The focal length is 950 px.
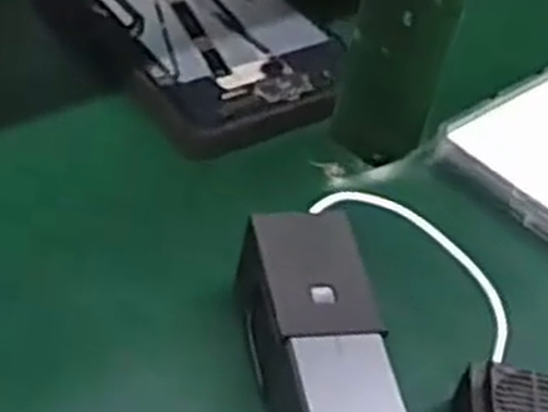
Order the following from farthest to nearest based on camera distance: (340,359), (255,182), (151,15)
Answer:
(151,15)
(255,182)
(340,359)

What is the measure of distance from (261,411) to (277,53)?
30.1cm

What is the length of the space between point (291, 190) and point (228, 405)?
0.175 metres

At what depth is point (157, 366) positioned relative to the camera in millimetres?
501

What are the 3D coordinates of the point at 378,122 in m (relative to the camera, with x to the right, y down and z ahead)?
(0.064, -0.052, 0.634)

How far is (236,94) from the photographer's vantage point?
2.136 feet

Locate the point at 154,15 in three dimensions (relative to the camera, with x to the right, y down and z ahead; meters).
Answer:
(-0.090, -0.141, 0.713)

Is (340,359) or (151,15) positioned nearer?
(340,359)

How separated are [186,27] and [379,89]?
6.45 inches

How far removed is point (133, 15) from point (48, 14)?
69 millimetres

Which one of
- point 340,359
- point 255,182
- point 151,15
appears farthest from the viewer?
point 151,15

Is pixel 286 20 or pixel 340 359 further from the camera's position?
pixel 286 20

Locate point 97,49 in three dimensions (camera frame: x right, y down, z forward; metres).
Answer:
(-0.132, -0.116, 0.703)

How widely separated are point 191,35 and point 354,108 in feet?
0.469

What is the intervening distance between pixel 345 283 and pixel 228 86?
0.224 m

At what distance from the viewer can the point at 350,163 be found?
2.093ft

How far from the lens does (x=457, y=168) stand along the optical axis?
0.636 meters

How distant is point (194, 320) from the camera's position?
519mm

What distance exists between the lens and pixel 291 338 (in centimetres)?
45.6

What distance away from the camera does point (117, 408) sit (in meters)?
0.482

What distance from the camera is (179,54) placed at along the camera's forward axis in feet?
2.228

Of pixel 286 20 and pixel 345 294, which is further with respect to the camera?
pixel 286 20

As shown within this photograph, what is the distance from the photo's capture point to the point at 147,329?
514 mm
